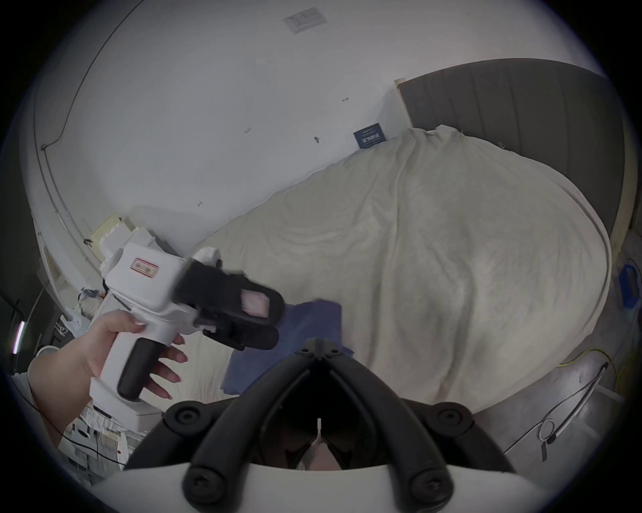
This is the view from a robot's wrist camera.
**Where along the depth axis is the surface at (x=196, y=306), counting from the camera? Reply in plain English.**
Seen from the camera, the surface at (x=196, y=306) lies at a depth of 14.0 centimetres.

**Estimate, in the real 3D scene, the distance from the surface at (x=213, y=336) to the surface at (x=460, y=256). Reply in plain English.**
Measured in 3D, the distance from the surface at (x=213, y=336) to the surface at (x=460, y=256) is 36.3 centimetres.

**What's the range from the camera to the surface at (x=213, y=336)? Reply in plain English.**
The camera's distance to the surface at (x=213, y=336) comes out to 17.2 centimetres.

